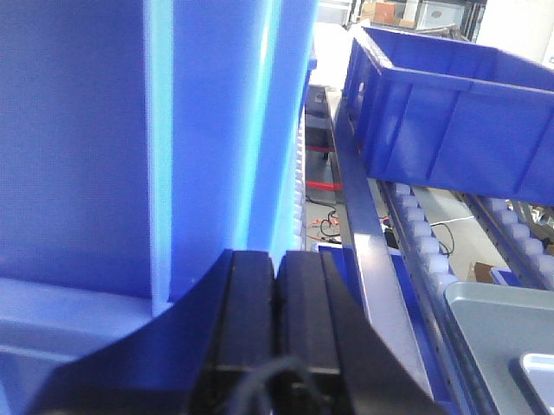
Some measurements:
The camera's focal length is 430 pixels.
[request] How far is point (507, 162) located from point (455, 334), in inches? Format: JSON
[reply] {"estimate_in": 13.1}
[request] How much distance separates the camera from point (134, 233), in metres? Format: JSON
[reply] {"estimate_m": 0.179}
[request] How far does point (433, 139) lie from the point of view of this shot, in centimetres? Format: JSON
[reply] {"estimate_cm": 60.9}
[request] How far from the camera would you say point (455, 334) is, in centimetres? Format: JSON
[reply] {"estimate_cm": 39.6}
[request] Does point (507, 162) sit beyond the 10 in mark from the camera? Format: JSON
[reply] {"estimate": true}
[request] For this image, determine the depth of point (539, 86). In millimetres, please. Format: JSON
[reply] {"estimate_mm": 763}
